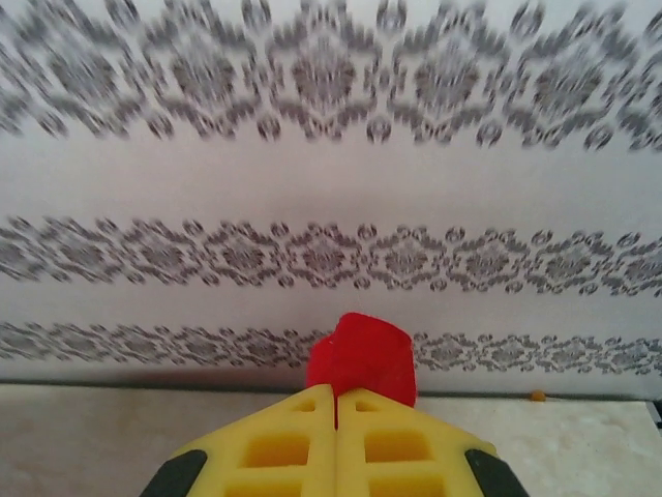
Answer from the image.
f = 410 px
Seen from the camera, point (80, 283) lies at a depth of 323 mm.
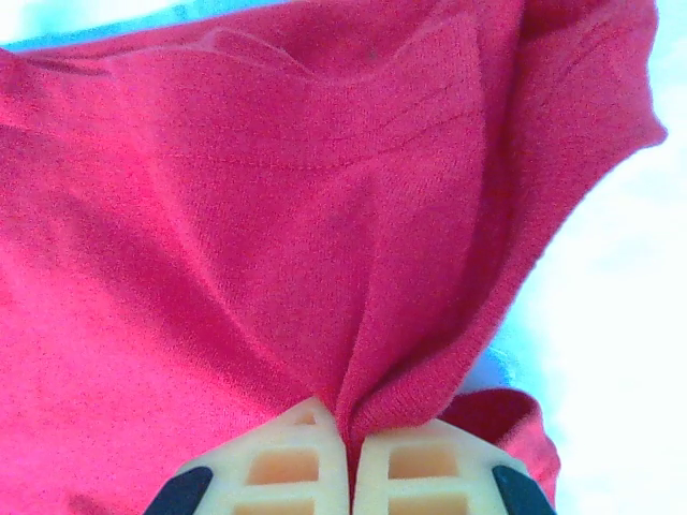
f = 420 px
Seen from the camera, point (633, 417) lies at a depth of 167 mm.
